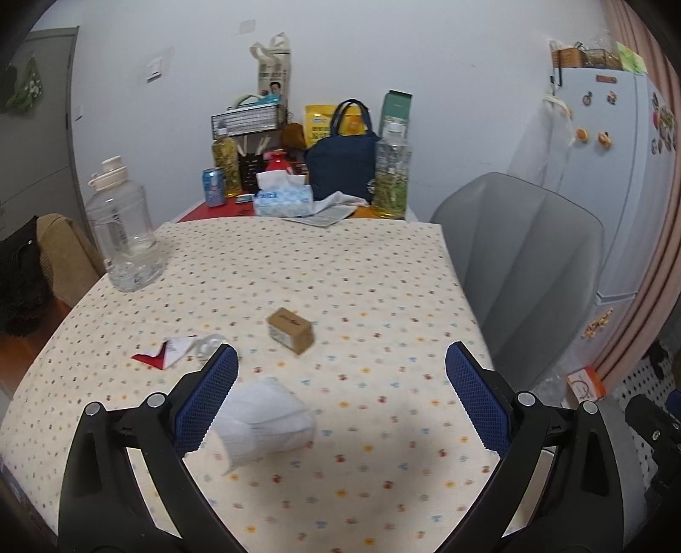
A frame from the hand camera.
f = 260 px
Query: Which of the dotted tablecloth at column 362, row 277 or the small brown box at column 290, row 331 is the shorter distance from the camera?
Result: That would be the small brown box.
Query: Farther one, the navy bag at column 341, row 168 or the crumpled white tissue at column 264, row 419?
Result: It would be the navy bag.
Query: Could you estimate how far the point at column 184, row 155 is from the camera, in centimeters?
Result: Looks like 92.0 cm.
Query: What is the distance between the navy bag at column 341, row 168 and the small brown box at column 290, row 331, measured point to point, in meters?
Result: Roughly 0.509 m.
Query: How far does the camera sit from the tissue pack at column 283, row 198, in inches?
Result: That's 23.0 in.
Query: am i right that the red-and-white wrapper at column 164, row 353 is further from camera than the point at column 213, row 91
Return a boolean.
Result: false
